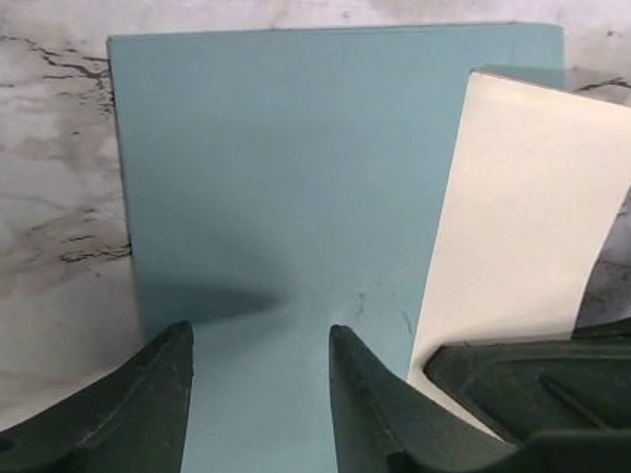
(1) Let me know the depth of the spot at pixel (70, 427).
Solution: Approximately 8.1 cm.
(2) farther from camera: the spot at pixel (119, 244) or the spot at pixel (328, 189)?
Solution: The spot at pixel (328, 189), by depth.
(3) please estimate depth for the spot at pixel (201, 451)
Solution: Around 16.9 cm.
